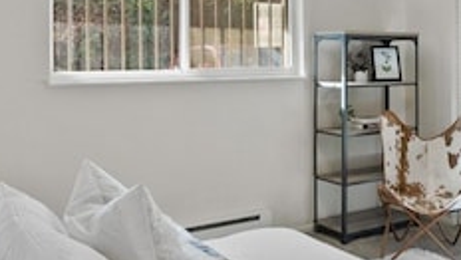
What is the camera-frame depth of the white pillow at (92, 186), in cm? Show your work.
Opposite edges: (90, 159), (69, 214)
Real span across the view ≈ 20.3 cm
Span in the image = √((90 - 69)² + (214 - 159)²) = 59 px
Focal length ≈ 630 px
Depth = focal length × real span / span in the image = 630 × 20.3 / 59 = 216.8 cm
